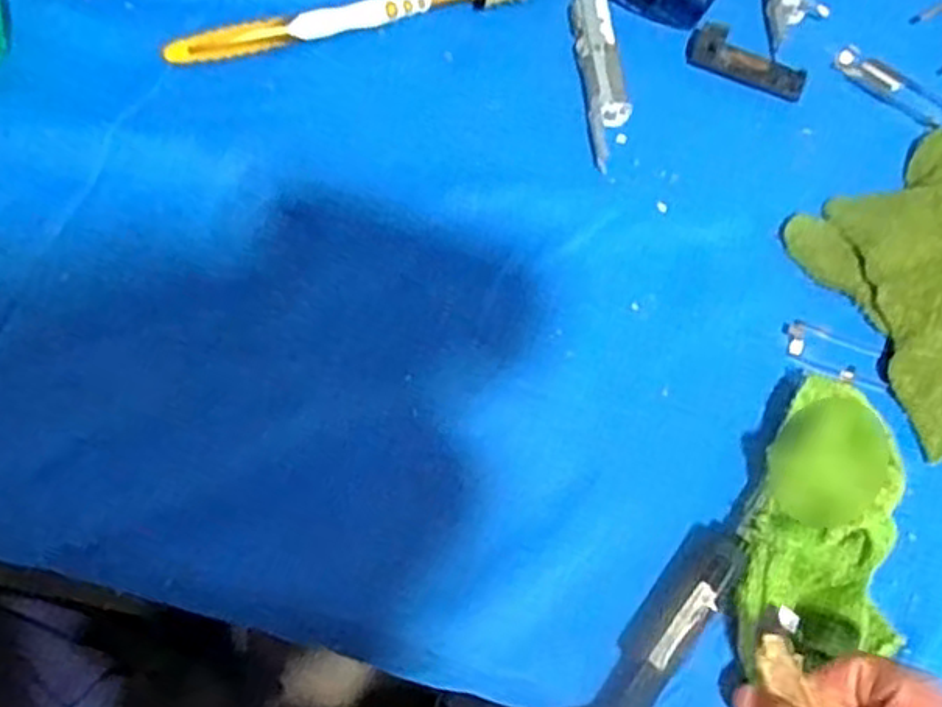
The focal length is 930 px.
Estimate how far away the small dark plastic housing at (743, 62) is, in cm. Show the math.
Endpoints: (689, 38), (805, 82)
Actual size ≈ 6.2 cm
Apparent size = sqrt((805 - 689)^2 + (82 - 38)^2) = 124 px
Depth = focal length * actual size / apparent size = 930 * 6.2 / 124 = 46.5 cm
